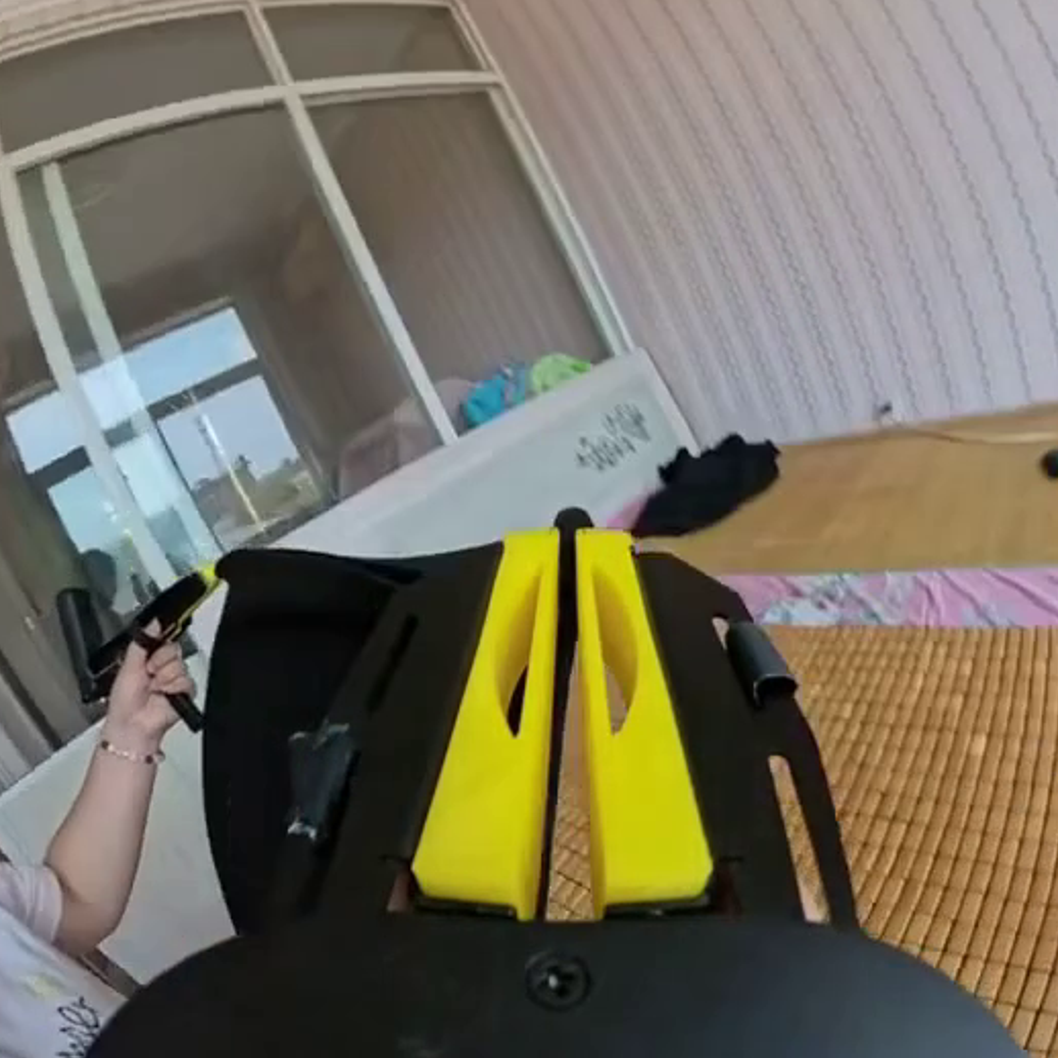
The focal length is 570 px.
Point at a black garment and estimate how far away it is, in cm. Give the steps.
Pixel: (697, 493)
Opposite edges: (646, 503), (777, 463)
Span in pixels = sqrt((777 - 646)^2 + (503 - 463)^2) = 137 px
Actual span ≈ 45.4 cm
Distance from the camera = focal length * actual span / span in pixels = 570 * 45.4 / 137 = 188.9 cm
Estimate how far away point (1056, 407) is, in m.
1.221
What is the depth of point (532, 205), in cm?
205.0
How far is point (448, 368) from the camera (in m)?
1.938
